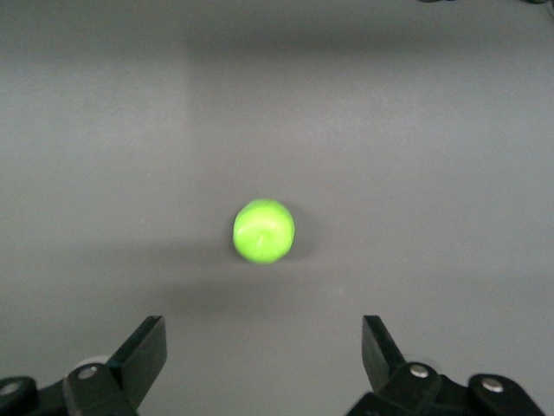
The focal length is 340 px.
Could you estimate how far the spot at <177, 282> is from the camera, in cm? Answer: About 47.7 centimeters.
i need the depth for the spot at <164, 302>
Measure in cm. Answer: Looks like 48.2 centimeters.
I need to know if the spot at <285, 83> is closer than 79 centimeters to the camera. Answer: Yes.
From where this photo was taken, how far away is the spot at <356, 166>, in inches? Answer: Roughly 17.6 inches.
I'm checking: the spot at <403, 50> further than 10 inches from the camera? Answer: Yes.
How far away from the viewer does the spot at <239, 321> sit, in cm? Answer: 48.4 centimeters.
